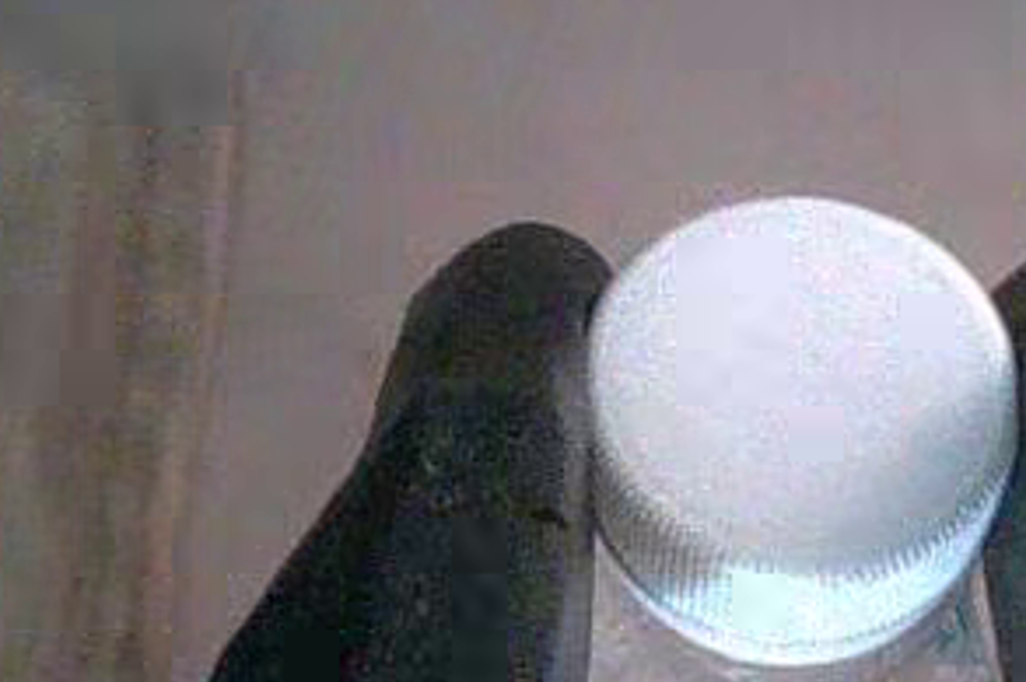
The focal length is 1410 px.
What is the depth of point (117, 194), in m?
0.689
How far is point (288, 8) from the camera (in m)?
0.675
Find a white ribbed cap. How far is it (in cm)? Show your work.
Position in the image: (803, 375)
Endpoints: (801, 201), (801, 662)
Apparent size = 662 - 201 = 461 px
True size ≈ 2.9 cm
Distance from the camera = focal length * true size / apparent size = 1410 * 2.9 / 461 = 8.9 cm
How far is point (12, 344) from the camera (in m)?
0.707
